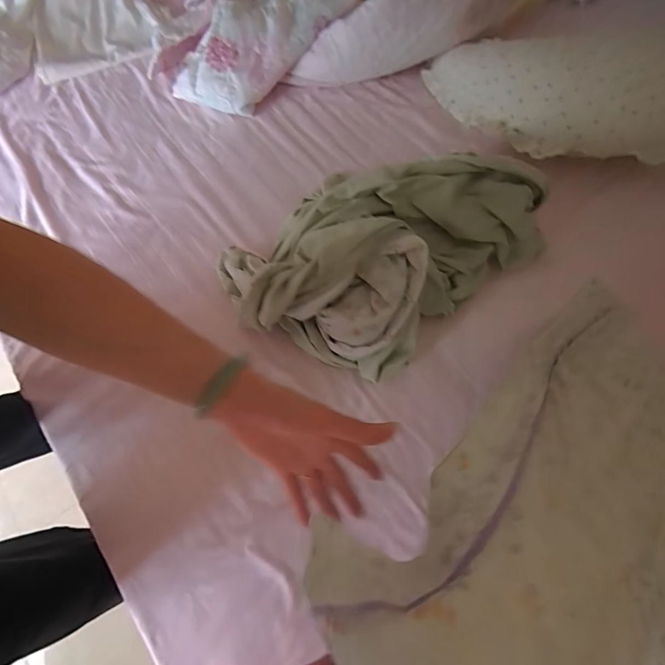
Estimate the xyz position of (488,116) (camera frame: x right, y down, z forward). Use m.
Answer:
(0.283, -0.393, 0.653)

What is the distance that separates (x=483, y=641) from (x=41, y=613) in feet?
1.917

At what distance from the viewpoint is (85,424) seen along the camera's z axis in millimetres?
566

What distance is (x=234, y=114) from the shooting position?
714mm

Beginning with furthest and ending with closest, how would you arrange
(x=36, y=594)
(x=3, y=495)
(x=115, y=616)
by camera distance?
1. (x=3, y=495)
2. (x=115, y=616)
3. (x=36, y=594)

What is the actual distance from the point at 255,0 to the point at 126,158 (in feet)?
1.276

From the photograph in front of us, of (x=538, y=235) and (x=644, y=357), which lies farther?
(x=538, y=235)

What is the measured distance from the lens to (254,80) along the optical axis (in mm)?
671

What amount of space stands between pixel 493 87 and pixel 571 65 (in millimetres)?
116

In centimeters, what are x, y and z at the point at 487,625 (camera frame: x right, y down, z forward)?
(7.7, 14.7, 17.9)

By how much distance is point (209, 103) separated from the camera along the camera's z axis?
70.8cm

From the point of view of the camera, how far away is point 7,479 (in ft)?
3.181

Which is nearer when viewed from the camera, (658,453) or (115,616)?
(658,453)

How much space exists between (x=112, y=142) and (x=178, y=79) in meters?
0.181

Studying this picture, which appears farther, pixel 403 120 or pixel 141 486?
pixel 403 120

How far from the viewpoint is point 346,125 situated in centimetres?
72.3

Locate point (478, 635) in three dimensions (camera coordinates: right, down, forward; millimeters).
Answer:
(72, 149, 177)

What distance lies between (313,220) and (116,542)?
562 millimetres

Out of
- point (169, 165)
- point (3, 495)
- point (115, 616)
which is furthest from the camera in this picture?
point (3, 495)

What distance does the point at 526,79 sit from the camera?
594mm

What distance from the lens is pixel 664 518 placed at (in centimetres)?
41.8

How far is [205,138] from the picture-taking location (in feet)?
2.320

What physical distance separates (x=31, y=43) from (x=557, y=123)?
1.053 metres
